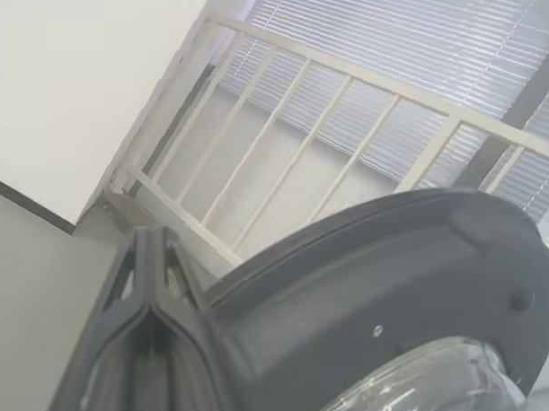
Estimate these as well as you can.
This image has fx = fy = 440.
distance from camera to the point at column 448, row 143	135.6 cm
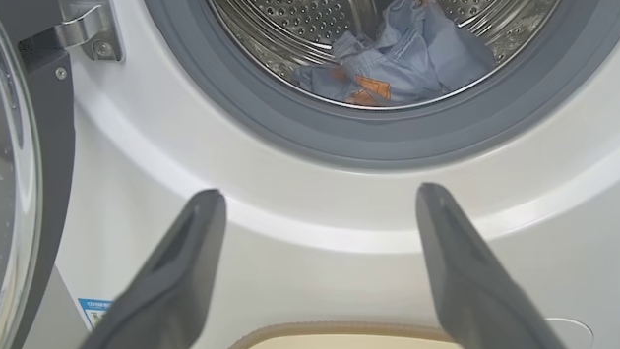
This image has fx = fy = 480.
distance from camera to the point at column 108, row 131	35.2 cm
